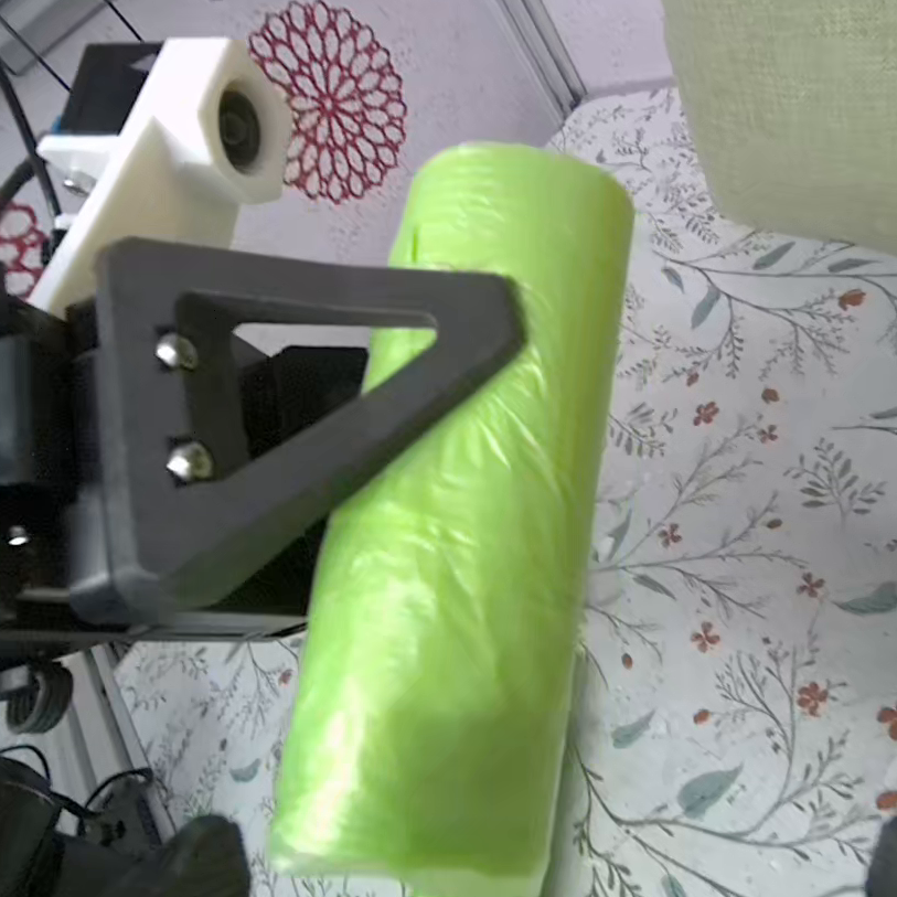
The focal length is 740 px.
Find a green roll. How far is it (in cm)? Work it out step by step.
Location: (449, 576)
Endpoints: (402, 880), (524, 147)
Size in pixels = sqrt((524 - 402)^2 + (880 - 147)^2) = 743 px
Physical size ≈ 12.6 cm
Distance = focal length * physical size / size in pixels = 740 * 12.6 / 743 = 12.5 cm
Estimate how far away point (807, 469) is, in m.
0.39
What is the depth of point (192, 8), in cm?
62.9
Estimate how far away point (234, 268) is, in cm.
13.7
